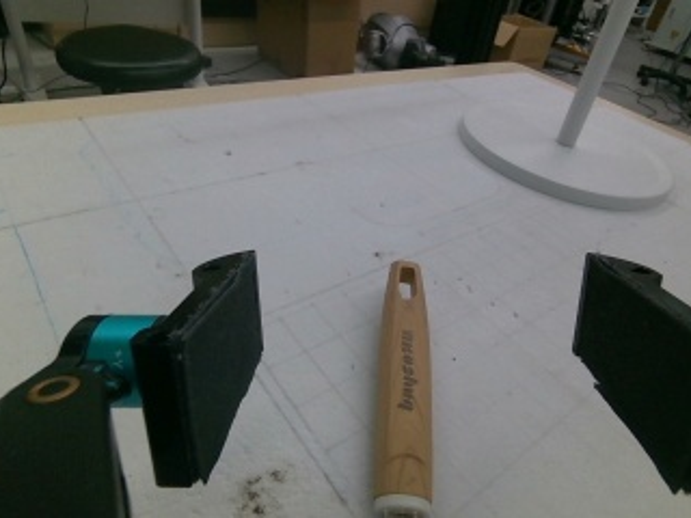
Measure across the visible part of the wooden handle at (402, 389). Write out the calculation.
Physical span: about 2.1 cm
Edge pixels: (378, 389), (430, 389)
Span in the image = 430 - 378 = 52 px
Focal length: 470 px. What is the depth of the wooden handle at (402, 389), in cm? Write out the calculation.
Distance = focal length * physical span / span in the image = 470 * 2.1 / 52 = 19.0 cm
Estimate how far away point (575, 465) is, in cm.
20.0
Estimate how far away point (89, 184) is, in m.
0.30
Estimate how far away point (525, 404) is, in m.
0.22
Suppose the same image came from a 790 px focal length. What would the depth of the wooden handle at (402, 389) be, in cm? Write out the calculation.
Distance = focal length * physical span / span in the image = 790 * 2.1 / 52 = 31.9 cm
